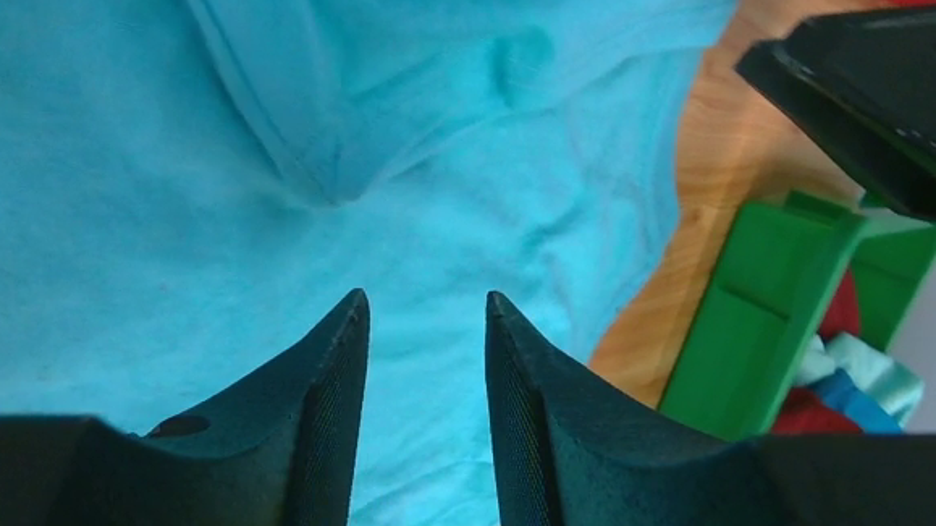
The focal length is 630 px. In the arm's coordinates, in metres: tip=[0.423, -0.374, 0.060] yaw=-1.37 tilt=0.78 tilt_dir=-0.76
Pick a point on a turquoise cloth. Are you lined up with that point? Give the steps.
Turquoise cloth: at (233, 78)
Where the gripper would land if it went straight down: (331, 246)
Offset right in the image ~ -0.025 m
Offset up in the image ~ 0.051 m
Image right, in the arm's axes = (cos(yaw), sin(yaw)) = (cos(-1.37), sin(-1.37)) = (0.199, -0.980)
Image up, in the arm's axes = (-sin(yaw), cos(yaw)) = (0.980, 0.199)
Move = offset right * image right + offset up * image up = -0.025 * (0.199, -0.980) + 0.051 * (0.980, 0.199) = (0.045, 0.035) m
Target = tip + move = (0.423, -0.374) + (0.045, 0.035) = (0.468, -0.339) m
Length of the move = sqrt(0.045**2 + 0.035**2) = 0.057 m
Lined up (within 0.02 m)? 0.057 >= 0.02, so no
